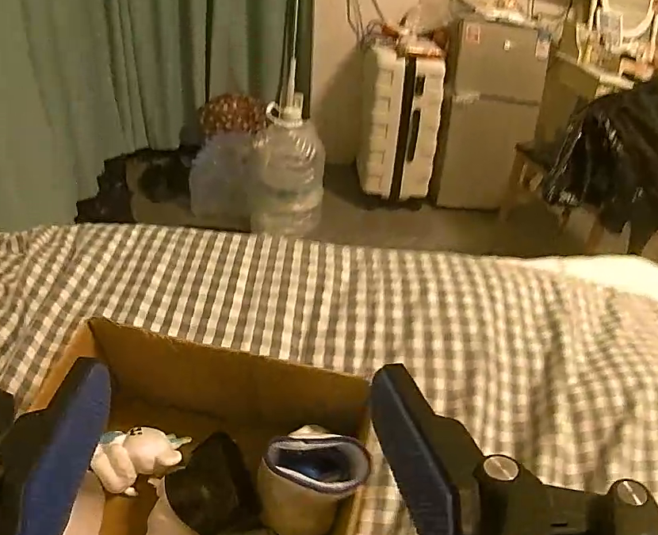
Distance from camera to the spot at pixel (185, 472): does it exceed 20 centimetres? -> Yes
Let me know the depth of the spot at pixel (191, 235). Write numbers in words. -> Fifty-eight centimetres
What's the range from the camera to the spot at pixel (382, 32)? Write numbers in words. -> One hundred eighty-seven centimetres
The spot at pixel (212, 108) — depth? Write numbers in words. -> Two hundred eleven centimetres
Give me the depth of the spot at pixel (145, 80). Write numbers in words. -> Two hundred six centimetres
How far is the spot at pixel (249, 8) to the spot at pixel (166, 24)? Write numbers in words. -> Thirty-nine centimetres
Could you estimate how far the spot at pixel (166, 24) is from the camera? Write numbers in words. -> One hundred ninety-four centimetres
